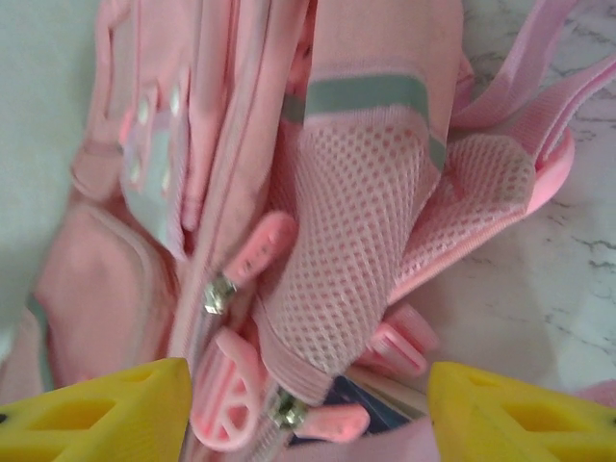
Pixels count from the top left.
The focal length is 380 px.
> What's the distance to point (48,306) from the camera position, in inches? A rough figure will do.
11
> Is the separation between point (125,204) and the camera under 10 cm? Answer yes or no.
No.
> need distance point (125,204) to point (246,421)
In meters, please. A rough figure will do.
0.18
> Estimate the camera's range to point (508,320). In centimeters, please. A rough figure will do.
14
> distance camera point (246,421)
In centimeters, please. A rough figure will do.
11
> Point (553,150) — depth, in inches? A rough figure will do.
5
